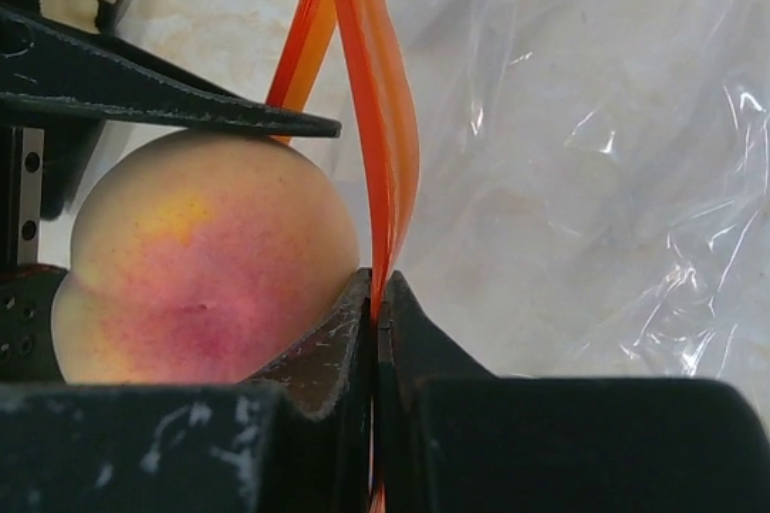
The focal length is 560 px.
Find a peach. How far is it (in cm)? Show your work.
Location: (202, 265)
Opposite edges: (70, 257), (357, 257)
Apparent size = 357 - 70 = 287 px
Real size ≈ 6.5 cm
Depth = focal length * real size / apparent size = 560 * 6.5 / 287 = 12.7 cm
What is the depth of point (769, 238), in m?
0.273
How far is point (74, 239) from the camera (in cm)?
12.4
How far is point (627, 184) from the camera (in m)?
0.292
